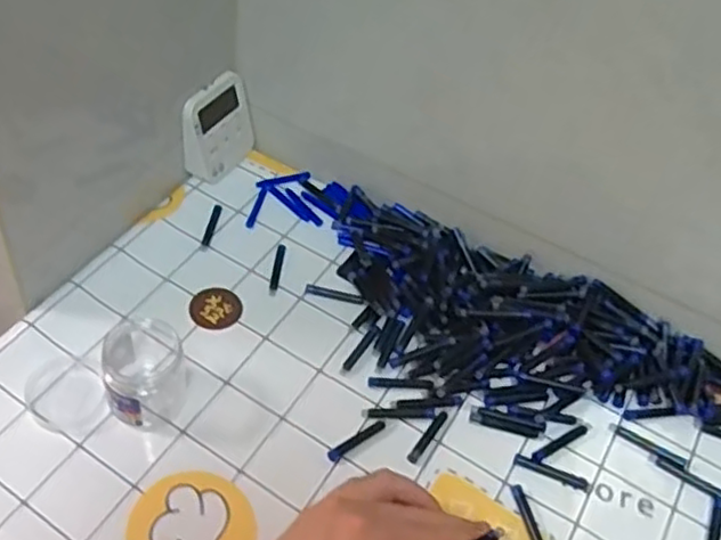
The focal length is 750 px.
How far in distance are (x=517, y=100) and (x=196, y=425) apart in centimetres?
32.5

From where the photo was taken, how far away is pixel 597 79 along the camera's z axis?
517mm

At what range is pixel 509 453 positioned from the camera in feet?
1.739

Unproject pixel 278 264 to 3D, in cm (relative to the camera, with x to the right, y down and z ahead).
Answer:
(-6.7, -0.4, 61.2)

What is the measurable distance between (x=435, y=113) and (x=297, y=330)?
8.05 inches

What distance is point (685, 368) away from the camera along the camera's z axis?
1.919ft

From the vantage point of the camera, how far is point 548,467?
53.0 centimetres

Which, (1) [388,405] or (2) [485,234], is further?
(2) [485,234]

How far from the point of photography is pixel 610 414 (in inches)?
22.25

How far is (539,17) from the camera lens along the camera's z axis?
0.515 m

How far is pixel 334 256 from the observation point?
0.627 m

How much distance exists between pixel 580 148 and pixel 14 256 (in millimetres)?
413

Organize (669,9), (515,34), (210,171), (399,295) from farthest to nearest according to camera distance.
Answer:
1. (210,171)
2. (399,295)
3. (515,34)
4. (669,9)

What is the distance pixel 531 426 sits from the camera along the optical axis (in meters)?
0.546

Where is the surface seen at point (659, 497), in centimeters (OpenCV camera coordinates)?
(19.4, 14.9, 52.7)

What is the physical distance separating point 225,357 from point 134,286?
0.316ft

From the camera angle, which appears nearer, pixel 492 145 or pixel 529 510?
pixel 529 510

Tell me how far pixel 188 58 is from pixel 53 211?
17.0cm

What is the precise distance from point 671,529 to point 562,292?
182 millimetres

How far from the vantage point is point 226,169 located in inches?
26.78

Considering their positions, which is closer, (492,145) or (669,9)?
(669,9)

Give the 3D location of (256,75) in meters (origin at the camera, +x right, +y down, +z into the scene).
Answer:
(-0.093, -0.173, 0.661)

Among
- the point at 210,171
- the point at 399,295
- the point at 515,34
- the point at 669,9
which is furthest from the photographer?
the point at 210,171
